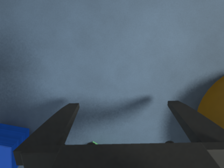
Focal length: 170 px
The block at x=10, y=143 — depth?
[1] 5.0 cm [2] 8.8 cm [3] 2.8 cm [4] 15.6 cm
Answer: 4
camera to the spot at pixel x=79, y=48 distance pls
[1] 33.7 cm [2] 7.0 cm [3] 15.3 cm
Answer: 3
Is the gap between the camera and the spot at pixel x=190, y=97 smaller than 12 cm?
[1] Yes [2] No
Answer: 2
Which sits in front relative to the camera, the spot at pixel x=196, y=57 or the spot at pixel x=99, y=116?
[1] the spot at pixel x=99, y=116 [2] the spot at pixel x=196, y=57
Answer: 2
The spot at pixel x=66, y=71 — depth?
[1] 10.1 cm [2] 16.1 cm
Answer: 2
